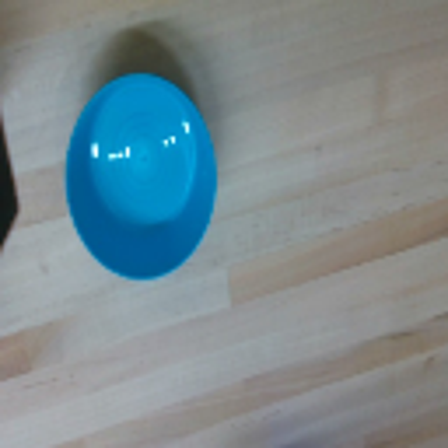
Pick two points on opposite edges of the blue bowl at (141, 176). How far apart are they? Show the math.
Physical size ≈ 11.8 cm
Edge pixels: (68, 176), (215, 176)
Apparent size = 215 − 68 = 147 px
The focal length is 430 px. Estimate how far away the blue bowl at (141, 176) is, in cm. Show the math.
Distance = focal length × physical size / apparent size = 430 × 11.8 / 147 = 34.5 cm
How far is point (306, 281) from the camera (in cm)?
44.5
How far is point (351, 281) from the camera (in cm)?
45.5
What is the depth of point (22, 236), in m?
0.379
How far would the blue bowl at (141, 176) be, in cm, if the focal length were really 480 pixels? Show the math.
Distance = focal length × physical size / apparent size = 480 × 11.8 / 147 = 38.5 cm
